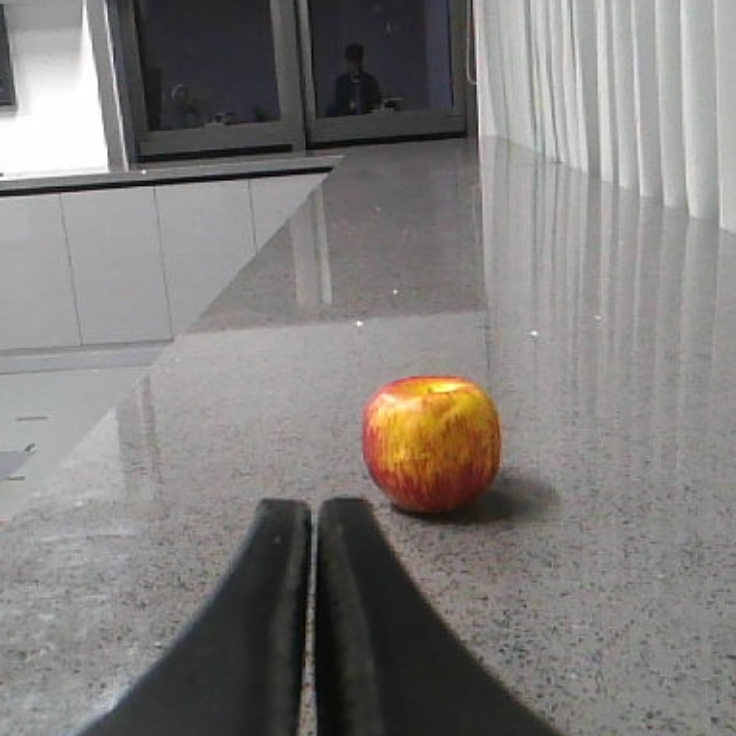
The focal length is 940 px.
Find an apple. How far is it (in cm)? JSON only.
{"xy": [431, 444], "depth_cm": 46.6}
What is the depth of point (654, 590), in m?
0.399
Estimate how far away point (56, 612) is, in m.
0.425
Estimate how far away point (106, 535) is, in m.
0.503
